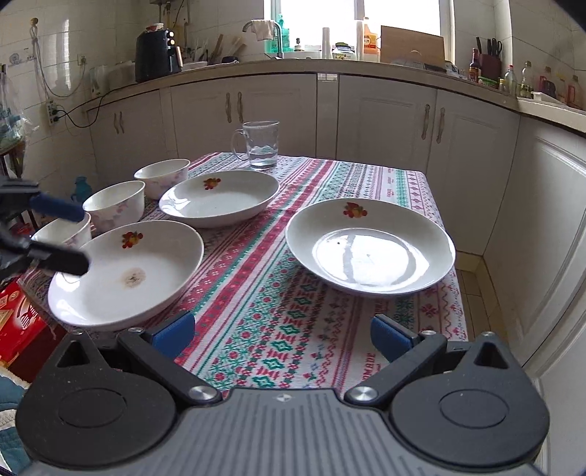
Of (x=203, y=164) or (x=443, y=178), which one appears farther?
(x=443, y=178)

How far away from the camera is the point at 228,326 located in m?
0.22

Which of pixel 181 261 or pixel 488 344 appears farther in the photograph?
pixel 181 261

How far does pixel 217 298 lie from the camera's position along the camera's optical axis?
0.25 m

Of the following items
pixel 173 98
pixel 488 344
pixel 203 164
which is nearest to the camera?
pixel 488 344

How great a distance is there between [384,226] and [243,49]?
1613 millimetres

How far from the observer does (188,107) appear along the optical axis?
45.59 inches

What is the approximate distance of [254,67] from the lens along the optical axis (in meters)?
0.94

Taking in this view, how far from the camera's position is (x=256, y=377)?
0.592ft

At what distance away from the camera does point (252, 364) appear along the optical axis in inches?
7.54

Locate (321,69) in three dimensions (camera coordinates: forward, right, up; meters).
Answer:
(0.864, 0.142, 0.697)

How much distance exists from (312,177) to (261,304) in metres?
0.35

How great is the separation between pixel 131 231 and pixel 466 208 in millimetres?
1183

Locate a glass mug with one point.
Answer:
[262,145]

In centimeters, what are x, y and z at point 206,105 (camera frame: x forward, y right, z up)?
(112.7, -36.5, 70.1)

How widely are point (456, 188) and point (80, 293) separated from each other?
1.21 metres

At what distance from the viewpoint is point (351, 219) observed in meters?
0.35

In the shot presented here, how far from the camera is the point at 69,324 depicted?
6.70 inches

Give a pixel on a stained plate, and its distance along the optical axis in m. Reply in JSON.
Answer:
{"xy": [126, 273], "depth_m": 0.278}

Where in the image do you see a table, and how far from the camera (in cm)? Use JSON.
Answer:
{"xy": [330, 330], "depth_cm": 21.6}
